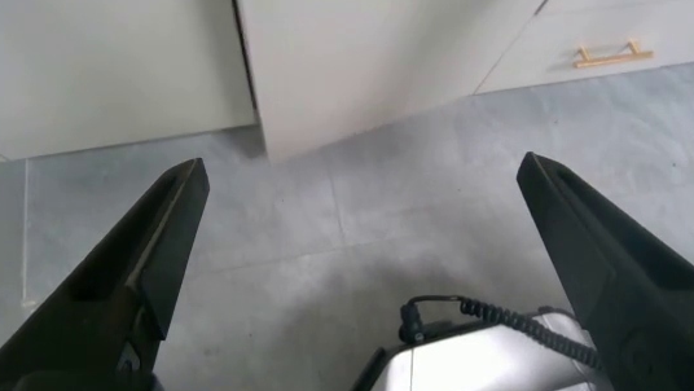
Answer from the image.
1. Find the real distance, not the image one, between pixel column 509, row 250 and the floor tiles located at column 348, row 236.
Around 11.9 in
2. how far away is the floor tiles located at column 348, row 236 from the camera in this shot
Around 29.7 in
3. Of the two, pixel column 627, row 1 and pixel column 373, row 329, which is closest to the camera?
Pixel column 627, row 1
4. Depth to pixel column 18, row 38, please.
Around 14.7 in
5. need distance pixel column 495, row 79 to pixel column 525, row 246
Around 12.4 in
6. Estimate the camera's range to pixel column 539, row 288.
Around 30.8 in
